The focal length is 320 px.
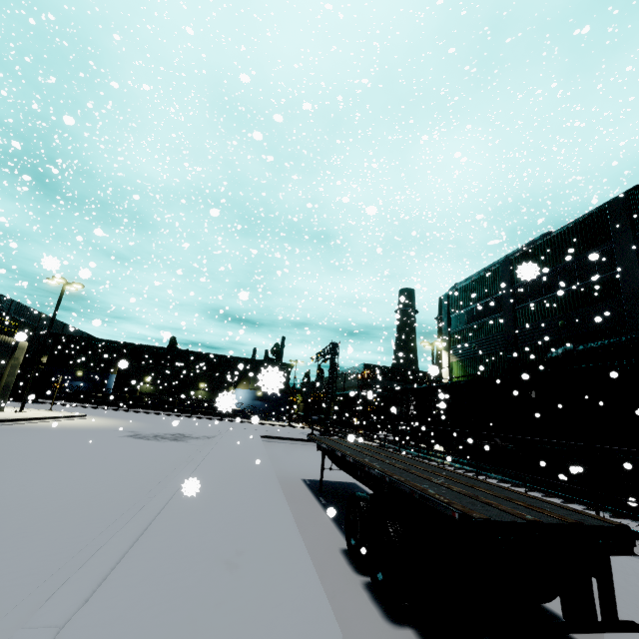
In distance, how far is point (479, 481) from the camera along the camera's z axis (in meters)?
5.93

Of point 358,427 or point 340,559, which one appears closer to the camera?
point 340,559

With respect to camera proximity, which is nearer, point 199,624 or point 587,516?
point 199,624

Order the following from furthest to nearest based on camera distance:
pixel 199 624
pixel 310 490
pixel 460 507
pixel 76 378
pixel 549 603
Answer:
pixel 76 378 → pixel 310 490 → pixel 549 603 → pixel 460 507 → pixel 199 624

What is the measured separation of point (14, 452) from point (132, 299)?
6.63m

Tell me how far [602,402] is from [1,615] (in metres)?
15.9

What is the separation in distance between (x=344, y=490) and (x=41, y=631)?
9.80 m

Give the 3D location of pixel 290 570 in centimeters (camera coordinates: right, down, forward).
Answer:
(-39, 333, 424)

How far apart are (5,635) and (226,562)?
2.14 meters

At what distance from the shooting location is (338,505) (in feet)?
30.7

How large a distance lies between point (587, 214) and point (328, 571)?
23.2 m

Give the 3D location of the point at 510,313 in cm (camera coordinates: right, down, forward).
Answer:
(1408, -48, 2353)

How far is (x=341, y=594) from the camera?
4.68 m

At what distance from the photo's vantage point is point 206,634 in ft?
9.57

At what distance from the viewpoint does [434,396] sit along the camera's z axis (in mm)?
22719

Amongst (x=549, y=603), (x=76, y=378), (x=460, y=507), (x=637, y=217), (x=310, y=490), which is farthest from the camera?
(x=76, y=378)

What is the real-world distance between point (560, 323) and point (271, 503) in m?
20.3

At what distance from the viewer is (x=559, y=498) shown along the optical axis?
11273 mm

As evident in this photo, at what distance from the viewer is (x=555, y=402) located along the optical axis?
1373 cm

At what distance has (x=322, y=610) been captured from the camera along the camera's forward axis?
3467 millimetres

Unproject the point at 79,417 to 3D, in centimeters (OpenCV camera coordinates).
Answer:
(-1905, 780, 2534)

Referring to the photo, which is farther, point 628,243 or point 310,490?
point 628,243

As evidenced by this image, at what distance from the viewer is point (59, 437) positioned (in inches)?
591
